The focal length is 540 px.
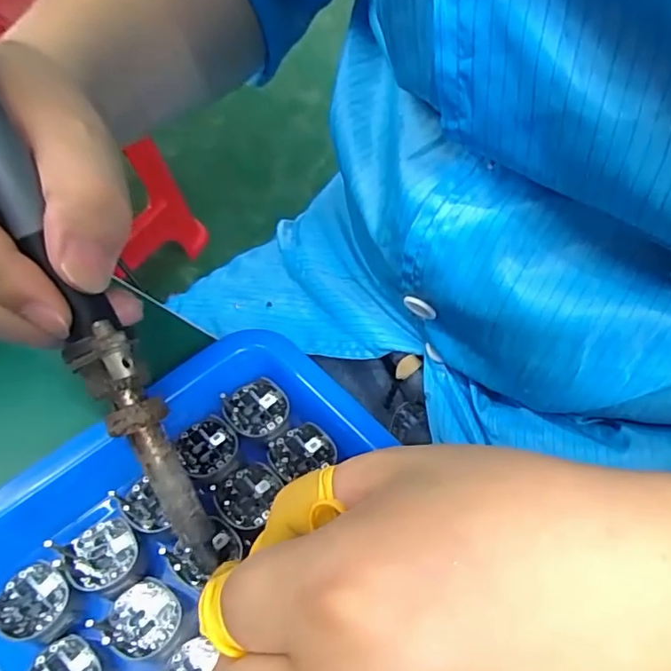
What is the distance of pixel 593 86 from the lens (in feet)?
0.552

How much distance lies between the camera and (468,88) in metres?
0.194

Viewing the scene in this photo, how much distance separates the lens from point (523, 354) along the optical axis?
0.256 meters

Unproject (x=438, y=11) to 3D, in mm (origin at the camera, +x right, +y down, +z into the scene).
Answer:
(33, -96, 183)

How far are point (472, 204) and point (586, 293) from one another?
6.3cm

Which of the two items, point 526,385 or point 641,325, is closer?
point 641,325

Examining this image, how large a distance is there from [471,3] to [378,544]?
0.526 feet

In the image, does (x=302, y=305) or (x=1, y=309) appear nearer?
(x=1, y=309)

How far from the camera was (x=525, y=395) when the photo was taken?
0.279 meters

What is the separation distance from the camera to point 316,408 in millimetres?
226

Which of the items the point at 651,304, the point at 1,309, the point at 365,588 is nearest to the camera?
the point at 365,588

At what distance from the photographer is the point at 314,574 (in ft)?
0.356

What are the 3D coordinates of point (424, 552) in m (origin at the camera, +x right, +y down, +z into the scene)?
(0.019, 0.046, 0.105)

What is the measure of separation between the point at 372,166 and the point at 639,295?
0.531ft

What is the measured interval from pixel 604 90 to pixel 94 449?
213 millimetres

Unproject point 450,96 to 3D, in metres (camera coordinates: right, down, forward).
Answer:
(0.042, -0.080, 0.201)

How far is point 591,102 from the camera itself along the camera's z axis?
169mm

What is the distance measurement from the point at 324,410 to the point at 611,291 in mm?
132

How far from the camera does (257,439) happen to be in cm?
22.6

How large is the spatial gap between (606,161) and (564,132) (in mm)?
16

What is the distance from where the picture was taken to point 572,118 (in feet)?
0.571

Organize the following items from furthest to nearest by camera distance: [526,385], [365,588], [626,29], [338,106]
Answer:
[338,106]
[526,385]
[626,29]
[365,588]
